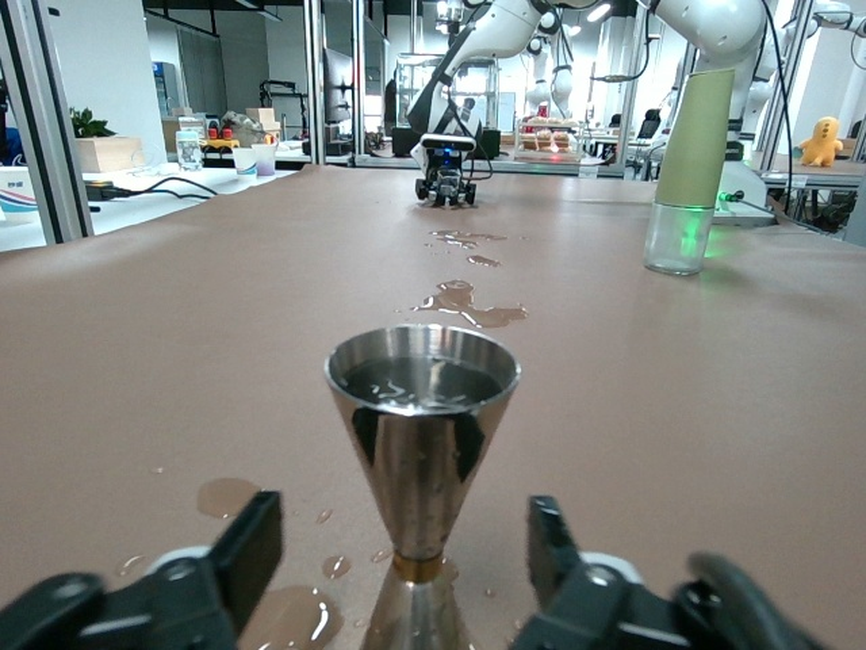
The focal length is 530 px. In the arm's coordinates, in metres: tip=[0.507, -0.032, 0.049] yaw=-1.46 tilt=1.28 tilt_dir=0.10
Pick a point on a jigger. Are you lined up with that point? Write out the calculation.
Jigger: at (422, 392)
Spot straight below the gripper: (404, 529)
Error right in the image ≈ 0.005 m
Error up in the image ≈ 0.000 m
Image right, in the arm's axes = (cos(yaw), sin(yaw)) = (cos(-1.46), sin(-1.46)) = (0.111, -0.994)
Image up, in the arm's axes = (-sin(yaw), cos(yaw)) = (0.994, 0.111)
Move = error right × image right + error up × image up = 0.005 × (0.111, -0.994) + 0.000 × (0.994, 0.111) = (0.001, -0.005) m
New position = tip + move = (0.507, -0.032) + (0.001, -0.005) = (0.508, -0.037) m
Distance to move = √(0.001² + (-0.005)²) = 0.005 m
Lined up (within 0.02 m)? 0.005 < 0.02, so yes
